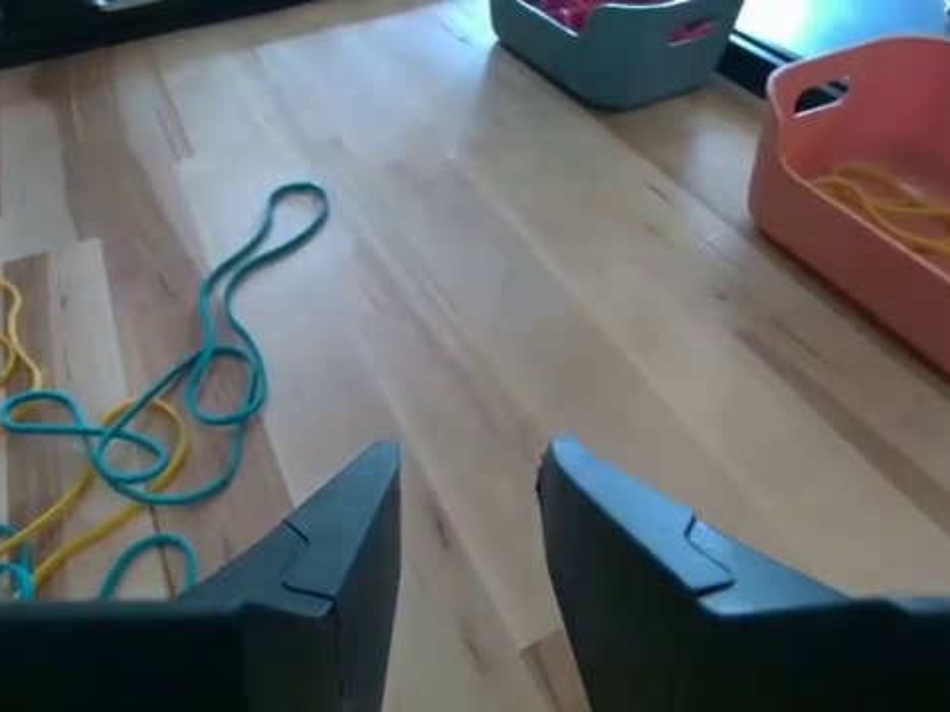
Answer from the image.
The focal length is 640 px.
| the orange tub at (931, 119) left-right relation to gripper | Right |
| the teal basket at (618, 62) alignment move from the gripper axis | 93 mm to the right and 82 mm up |
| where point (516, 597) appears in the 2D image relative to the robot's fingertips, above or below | Below |
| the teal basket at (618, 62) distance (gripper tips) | 298 mm |
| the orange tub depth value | 285 mm |
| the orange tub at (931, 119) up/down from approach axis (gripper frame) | 55 mm up |
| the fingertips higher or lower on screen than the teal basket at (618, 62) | Lower |
